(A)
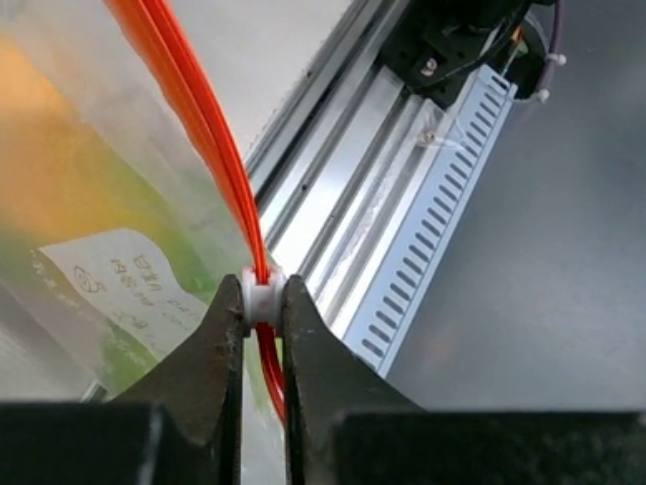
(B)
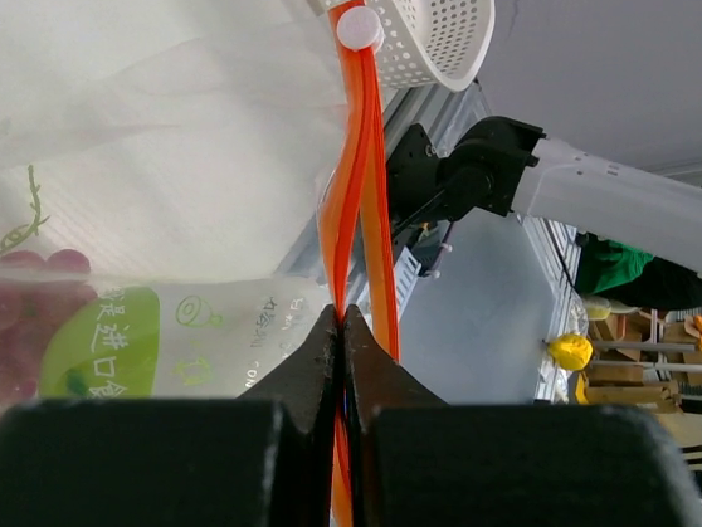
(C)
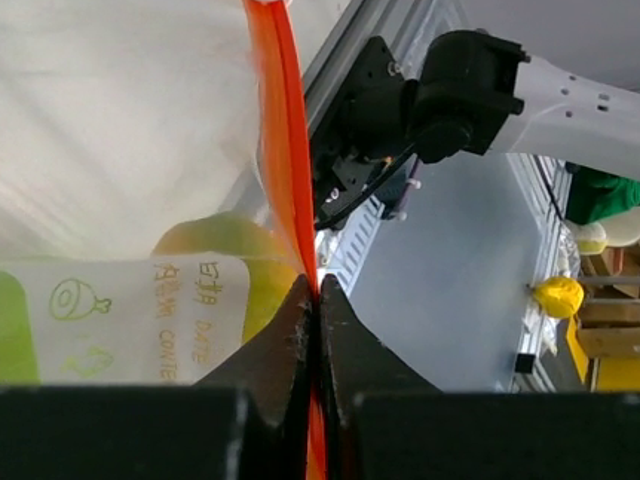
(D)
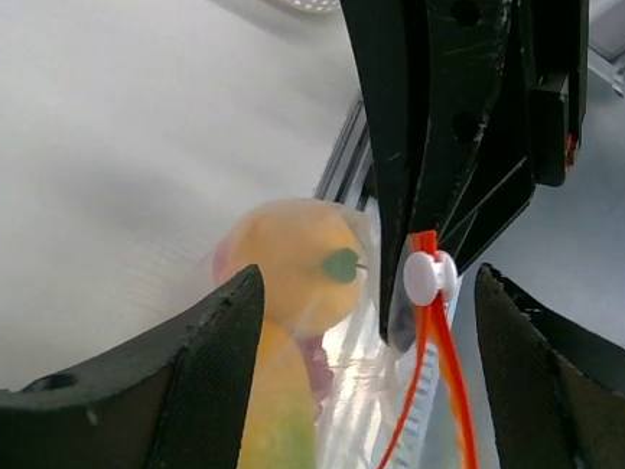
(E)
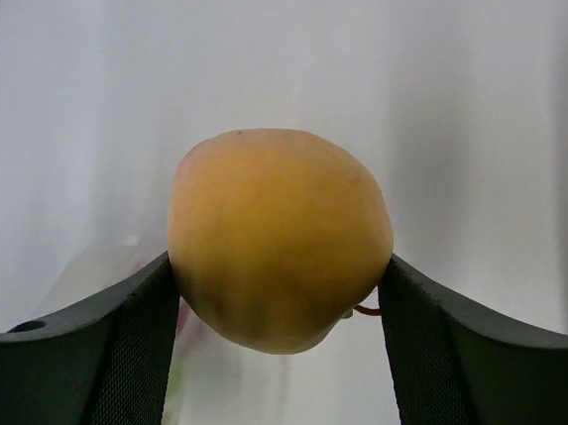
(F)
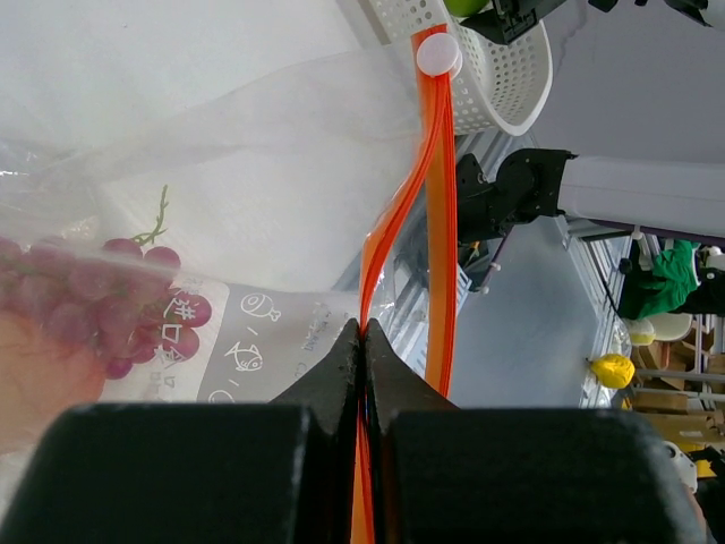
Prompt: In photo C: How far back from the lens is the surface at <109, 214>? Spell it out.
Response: thirty-three centimetres

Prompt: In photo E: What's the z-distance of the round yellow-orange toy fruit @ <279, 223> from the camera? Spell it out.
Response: eleven centimetres

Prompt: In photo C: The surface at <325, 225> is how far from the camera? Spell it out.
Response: forty-eight centimetres

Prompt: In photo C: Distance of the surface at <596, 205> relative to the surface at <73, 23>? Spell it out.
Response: one hundred thirty-five centimetres

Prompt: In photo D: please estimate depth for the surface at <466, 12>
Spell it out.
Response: fourteen centimetres

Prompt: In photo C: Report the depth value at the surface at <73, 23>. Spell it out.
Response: thirty-two centimetres

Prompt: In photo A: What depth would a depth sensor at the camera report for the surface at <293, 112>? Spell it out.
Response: forty-four centimetres

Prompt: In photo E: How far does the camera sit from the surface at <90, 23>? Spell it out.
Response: forty-nine centimetres

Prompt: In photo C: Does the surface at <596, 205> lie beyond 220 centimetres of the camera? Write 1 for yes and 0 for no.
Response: 0

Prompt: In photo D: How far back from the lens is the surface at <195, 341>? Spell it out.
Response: ten centimetres

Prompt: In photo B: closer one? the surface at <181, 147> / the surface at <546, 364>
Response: the surface at <181, 147>

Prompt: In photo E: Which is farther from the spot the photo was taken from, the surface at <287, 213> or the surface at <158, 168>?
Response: the surface at <158, 168>

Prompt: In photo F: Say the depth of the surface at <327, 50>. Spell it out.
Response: forty-one centimetres

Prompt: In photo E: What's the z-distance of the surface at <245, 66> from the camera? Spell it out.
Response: thirty-eight centimetres

